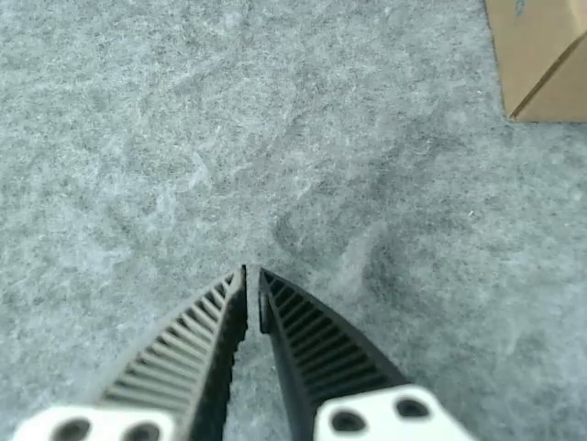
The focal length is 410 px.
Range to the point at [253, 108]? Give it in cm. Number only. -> 17.9
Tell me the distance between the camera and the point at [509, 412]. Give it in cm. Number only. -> 13.6
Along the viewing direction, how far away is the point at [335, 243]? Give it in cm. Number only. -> 15.6
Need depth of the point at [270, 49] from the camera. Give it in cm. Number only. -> 19.0
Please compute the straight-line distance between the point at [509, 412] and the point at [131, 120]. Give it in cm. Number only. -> 18.0
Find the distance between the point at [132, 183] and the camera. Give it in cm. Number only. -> 16.8
